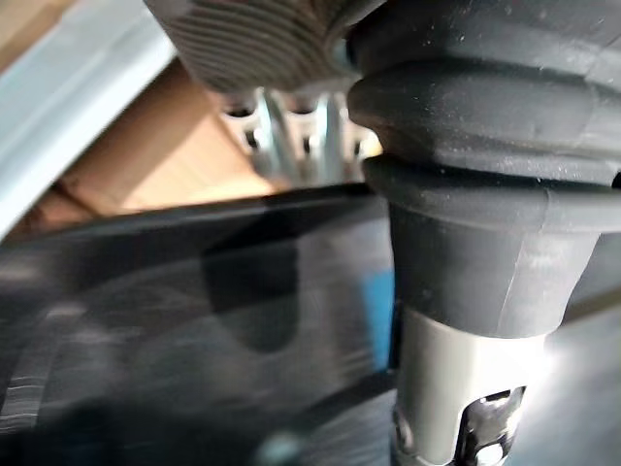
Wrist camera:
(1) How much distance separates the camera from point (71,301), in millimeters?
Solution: Looks like 83 millimeters.
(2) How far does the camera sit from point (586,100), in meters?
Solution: Somewhere near 0.051 meters.
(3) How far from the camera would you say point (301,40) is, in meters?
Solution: Estimated at 0.081 meters.
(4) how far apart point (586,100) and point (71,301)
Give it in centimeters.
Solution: Around 12.8 centimeters.
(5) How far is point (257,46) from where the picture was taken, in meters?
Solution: 0.082 meters.
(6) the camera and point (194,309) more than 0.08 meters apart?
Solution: yep
